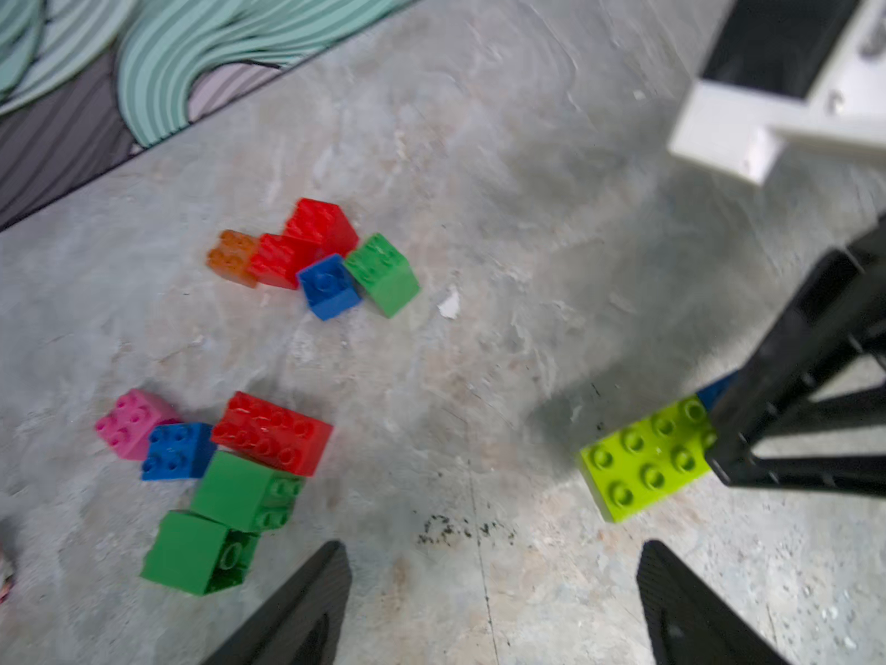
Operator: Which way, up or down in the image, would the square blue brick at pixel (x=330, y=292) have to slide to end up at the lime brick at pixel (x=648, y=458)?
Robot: down
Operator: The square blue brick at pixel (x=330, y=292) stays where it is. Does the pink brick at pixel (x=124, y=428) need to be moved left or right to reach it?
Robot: right
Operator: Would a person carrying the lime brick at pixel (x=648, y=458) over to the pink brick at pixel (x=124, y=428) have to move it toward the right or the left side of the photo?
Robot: left
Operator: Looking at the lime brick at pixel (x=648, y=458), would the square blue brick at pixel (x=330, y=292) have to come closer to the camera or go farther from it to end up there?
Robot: closer
